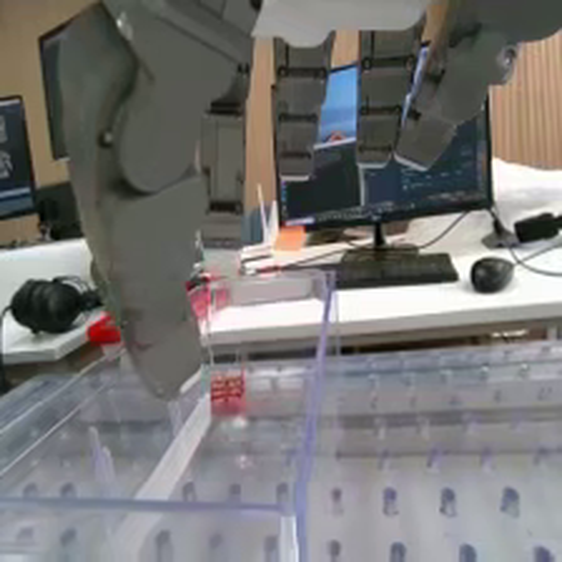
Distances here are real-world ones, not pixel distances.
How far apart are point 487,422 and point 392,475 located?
66mm

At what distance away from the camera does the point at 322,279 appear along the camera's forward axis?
24.3cm

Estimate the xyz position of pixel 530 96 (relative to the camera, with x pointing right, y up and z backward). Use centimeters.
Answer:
(150.7, 84.6, -208.9)

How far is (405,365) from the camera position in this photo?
0.257 m

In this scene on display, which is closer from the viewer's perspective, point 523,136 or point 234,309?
point 234,309

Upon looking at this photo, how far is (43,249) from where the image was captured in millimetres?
946

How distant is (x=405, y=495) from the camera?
0.154m

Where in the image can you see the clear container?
[314,420]

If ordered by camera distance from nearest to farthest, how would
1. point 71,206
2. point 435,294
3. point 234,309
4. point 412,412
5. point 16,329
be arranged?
point 412,412 → point 234,309 → point 435,294 → point 16,329 → point 71,206

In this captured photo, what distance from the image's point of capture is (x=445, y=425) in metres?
0.192

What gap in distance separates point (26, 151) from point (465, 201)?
4.722 ft

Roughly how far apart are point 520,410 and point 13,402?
0.390m

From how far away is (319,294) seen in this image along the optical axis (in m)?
0.249

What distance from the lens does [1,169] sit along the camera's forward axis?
123.8 cm

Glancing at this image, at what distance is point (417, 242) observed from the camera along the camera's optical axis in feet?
3.372

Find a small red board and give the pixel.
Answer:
(229, 392)

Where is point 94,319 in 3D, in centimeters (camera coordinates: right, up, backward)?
(-44.2, -7.0, -79.2)

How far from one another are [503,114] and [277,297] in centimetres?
243.4

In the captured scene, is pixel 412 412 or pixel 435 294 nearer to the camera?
pixel 412 412
